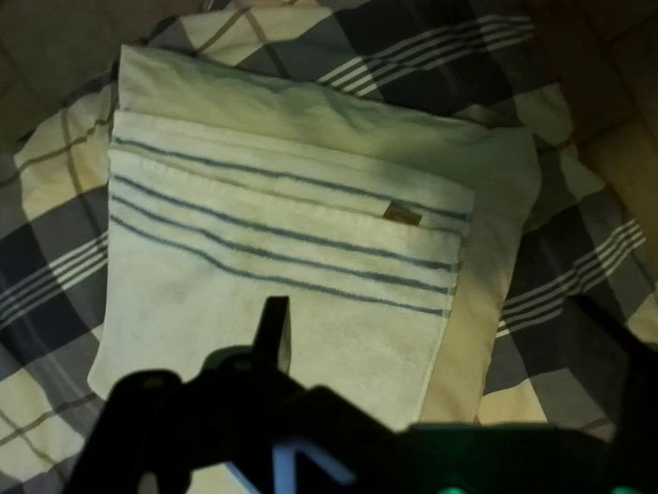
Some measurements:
distance camera to the folded white towel located at [200, 309] = 0.528 m
farther target (the spot at pixel [97, 36], the spot at pixel [465, 184]) = the spot at pixel [97, 36]
depth of the spot at pixel [380, 438] = 0.085 m
the spot at pixel [405, 140] depth from viewpoint = 0.476 m
